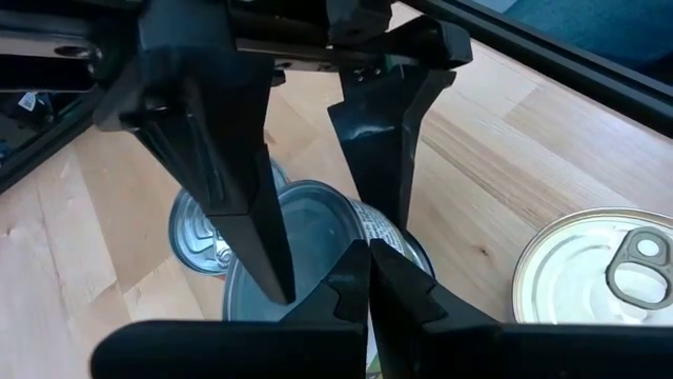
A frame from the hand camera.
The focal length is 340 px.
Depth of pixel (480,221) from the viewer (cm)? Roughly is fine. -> 20 cm
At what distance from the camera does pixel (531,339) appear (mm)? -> 34 mm
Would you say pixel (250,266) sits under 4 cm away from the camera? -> no
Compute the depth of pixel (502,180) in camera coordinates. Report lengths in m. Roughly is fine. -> 0.20 m
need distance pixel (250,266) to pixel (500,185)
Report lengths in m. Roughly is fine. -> 0.16 m
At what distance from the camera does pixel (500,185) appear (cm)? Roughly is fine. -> 20 cm
